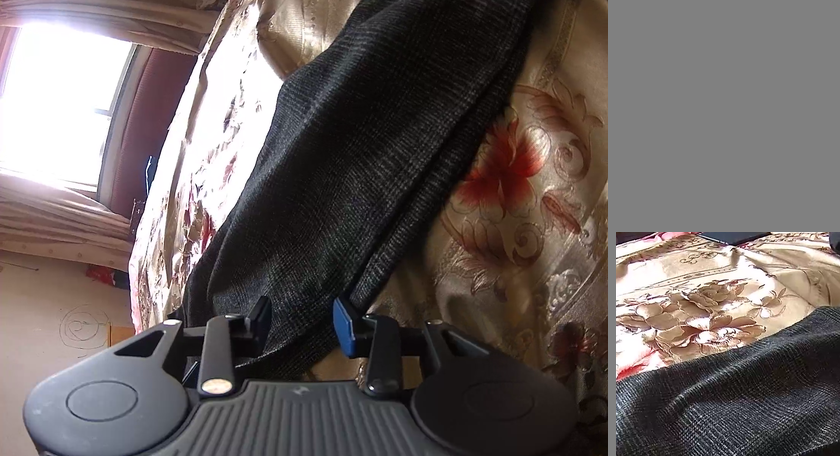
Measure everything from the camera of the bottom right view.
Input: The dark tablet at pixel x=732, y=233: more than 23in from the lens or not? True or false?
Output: True
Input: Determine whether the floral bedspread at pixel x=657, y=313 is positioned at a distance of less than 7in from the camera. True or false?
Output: False
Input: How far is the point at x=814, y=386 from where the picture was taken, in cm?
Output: 25.3cm
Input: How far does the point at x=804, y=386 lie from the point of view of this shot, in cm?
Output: 25.2cm
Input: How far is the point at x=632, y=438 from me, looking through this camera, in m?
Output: 0.192m
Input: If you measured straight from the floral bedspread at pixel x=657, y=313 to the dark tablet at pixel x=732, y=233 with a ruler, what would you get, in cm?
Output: 68.2cm
